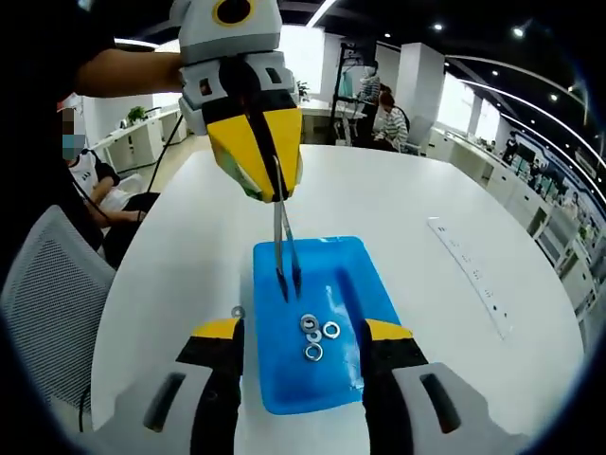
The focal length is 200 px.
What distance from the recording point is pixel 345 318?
0.20 m

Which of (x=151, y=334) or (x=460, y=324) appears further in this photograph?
(x=460, y=324)

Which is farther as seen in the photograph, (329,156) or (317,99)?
(317,99)

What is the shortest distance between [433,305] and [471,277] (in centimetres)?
12.3

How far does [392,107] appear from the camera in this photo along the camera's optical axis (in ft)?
5.66

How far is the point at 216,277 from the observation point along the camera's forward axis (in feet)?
0.76

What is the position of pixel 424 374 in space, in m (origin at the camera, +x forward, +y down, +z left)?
(0.049, 0.052, -0.044)

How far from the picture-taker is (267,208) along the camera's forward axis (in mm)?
354

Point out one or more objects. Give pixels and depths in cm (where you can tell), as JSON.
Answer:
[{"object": "tweezers", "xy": [278, 241]}, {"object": "container", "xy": [276, 389], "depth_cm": 14.0}, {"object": "stray washer", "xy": [236, 313], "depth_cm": 20.0}, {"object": "washers", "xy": [312, 336], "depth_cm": 18.6}]

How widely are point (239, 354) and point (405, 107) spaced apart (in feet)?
14.58

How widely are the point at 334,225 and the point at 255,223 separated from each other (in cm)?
13.1

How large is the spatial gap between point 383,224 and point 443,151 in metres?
3.07

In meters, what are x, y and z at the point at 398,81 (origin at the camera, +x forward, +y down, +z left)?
(3.002, -3.177, -1.991)

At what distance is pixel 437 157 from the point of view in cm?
250.9

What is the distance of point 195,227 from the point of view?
0.30 metres

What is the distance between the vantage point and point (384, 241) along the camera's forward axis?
12.15 inches

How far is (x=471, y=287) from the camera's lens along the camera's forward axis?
235 mm

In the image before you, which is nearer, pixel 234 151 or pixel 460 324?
pixel 234 151
